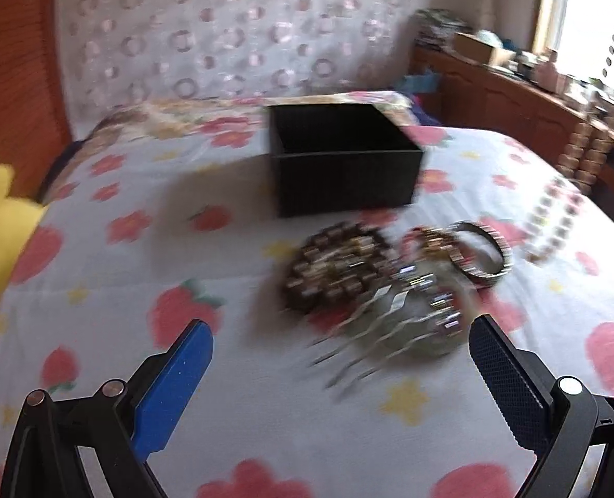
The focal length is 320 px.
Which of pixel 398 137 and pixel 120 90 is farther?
pixel 120 90

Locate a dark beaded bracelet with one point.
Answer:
(337, 272)

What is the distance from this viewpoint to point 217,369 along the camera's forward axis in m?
0.167

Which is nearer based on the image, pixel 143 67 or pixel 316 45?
pixel 143 67

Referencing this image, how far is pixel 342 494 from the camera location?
0.117m

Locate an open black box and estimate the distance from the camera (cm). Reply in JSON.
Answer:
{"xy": [345, 160], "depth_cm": 23.8}

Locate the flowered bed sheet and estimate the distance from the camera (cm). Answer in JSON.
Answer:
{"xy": [145, 272], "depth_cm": 21.8}

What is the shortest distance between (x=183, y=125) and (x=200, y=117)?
96 millimetres

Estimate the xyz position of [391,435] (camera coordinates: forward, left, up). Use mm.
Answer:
(140, -40, -96)

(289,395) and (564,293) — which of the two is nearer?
(289,395)

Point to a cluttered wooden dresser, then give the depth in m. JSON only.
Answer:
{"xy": [544, 124], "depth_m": 1.080}

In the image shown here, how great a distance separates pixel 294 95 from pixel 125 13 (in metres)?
1.326

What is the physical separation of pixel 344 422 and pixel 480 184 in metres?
0.301

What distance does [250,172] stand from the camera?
1.053ft

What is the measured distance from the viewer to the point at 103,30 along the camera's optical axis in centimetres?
133.3

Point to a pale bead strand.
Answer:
[565, 219]

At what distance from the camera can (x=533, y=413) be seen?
57mm

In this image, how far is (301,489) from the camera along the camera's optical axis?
0.391 feet

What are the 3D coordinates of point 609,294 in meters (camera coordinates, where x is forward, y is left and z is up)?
(0.195, -0.278, -0.049)

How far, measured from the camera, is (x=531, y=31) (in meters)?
1.256

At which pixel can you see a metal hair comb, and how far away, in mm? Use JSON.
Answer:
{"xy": [384, 334], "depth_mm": 186}

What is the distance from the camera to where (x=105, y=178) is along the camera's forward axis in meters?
0.316

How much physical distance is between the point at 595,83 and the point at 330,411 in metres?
1.852
